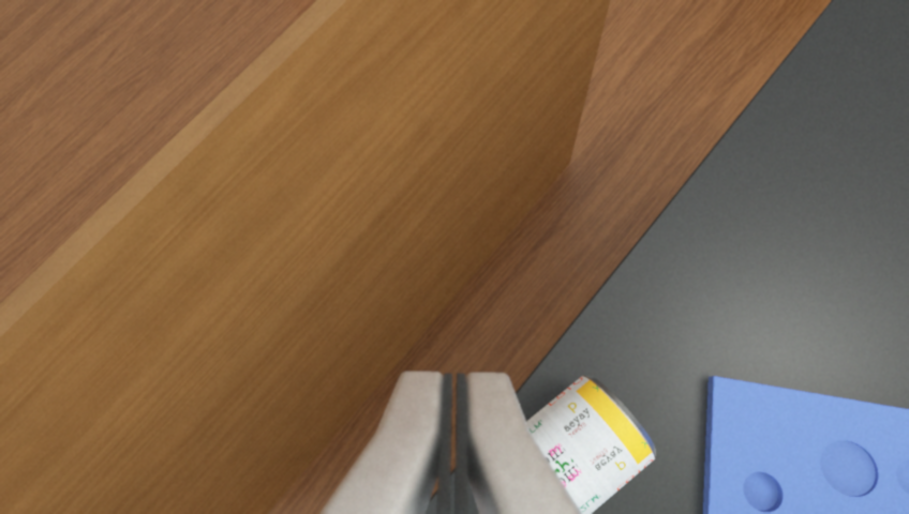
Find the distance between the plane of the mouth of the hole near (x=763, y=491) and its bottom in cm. About 0.7cm
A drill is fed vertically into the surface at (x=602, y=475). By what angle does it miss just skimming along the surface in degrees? About 60 deg
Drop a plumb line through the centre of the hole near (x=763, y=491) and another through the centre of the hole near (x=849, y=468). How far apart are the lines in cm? About 6.5cm
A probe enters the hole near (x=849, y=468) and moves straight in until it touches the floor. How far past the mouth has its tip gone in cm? About 0.3cm
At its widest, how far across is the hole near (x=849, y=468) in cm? About 3.9cm
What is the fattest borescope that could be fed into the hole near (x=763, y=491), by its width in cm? About 2.8cm
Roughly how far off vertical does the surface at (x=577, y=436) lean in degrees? About 72 deg
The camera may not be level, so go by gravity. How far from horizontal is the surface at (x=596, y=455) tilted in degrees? About 8 deg
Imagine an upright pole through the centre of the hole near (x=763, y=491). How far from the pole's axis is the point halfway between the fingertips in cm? About 20.7cm
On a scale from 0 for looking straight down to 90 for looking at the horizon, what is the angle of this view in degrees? About 18 deg
